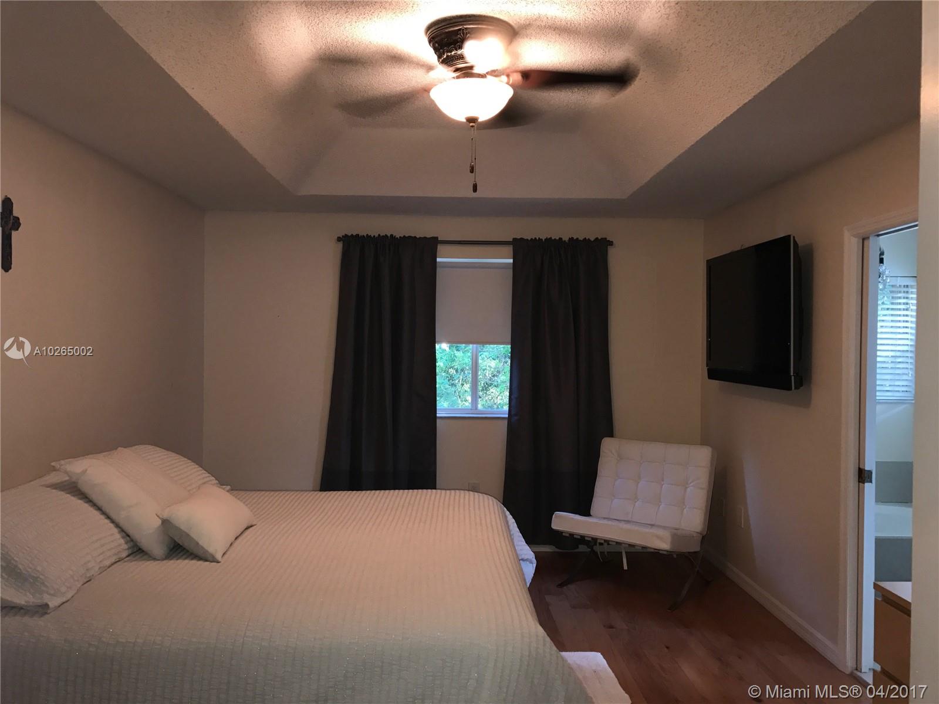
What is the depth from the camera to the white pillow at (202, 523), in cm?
312.5
